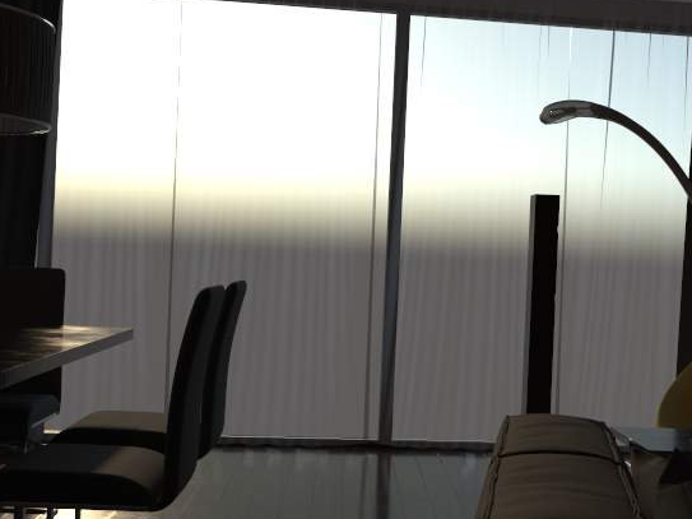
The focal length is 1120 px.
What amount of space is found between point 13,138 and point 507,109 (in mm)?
2688

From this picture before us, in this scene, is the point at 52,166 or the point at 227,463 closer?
the point at 227,463

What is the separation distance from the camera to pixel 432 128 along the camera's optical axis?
247 inches

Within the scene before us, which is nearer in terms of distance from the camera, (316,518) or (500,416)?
(316,518)

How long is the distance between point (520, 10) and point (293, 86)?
4.45ft

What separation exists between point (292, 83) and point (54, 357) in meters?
3.40

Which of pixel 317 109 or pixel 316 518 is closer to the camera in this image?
pixel 316 518

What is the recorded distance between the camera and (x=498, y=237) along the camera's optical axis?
6.35 meters

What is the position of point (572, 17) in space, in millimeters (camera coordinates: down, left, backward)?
(-1383, -1297, -6348)

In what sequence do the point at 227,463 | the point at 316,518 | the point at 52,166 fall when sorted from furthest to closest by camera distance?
the point at 52,166 → the point at 227,463 → the point at 316,518

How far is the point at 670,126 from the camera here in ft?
21.0

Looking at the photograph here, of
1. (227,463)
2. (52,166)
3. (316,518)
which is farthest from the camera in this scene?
(52,166)

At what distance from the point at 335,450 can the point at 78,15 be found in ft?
8.96

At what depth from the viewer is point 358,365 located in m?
6.24

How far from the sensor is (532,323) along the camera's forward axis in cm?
327

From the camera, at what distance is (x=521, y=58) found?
6332mm

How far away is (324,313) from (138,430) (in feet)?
9.06

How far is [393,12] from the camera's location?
20.5ft

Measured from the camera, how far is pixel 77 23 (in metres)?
6.09

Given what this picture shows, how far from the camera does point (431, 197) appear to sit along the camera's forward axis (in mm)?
6320

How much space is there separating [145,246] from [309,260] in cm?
89

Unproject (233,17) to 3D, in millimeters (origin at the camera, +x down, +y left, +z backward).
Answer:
(-1329, 612, -6184)

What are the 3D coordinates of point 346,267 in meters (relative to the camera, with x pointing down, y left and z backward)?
(0.04, 0.00, -6.26)
